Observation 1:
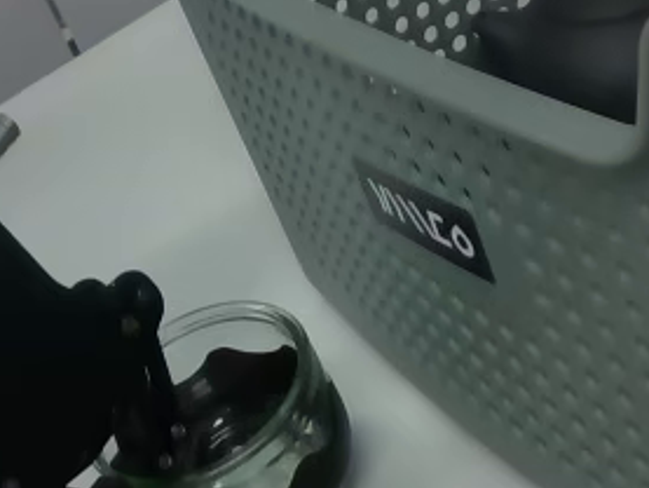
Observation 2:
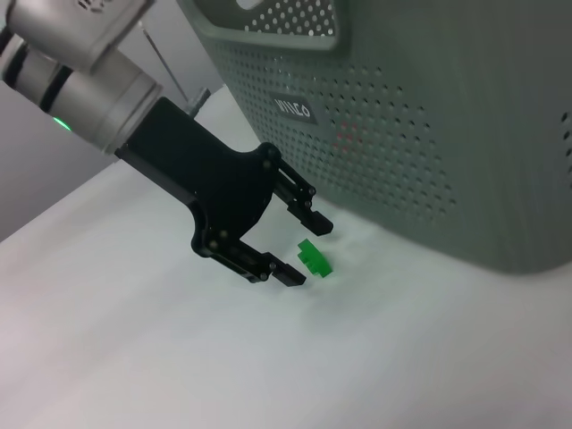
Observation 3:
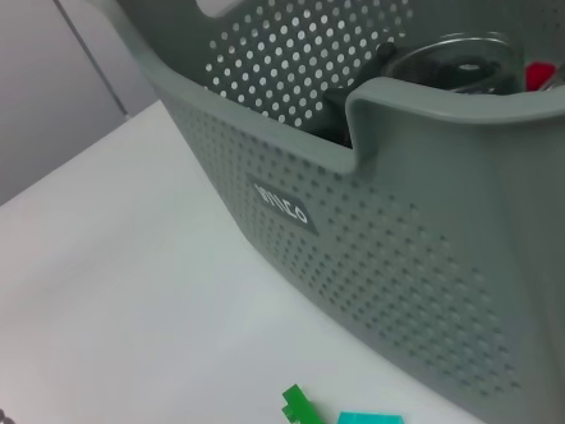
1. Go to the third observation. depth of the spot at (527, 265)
around 22.6 cm
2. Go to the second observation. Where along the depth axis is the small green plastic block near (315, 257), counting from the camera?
around 39.2 cm
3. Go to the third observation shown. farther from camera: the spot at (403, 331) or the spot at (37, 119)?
the spot at (37, 119)
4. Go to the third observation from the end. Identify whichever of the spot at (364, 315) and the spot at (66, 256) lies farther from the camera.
the spot at (66, 256)
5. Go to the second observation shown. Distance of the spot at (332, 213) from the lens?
around 44.4 cm
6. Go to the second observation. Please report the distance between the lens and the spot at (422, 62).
around 24.2 cm
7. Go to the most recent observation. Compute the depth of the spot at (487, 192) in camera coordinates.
around 21.4 cm
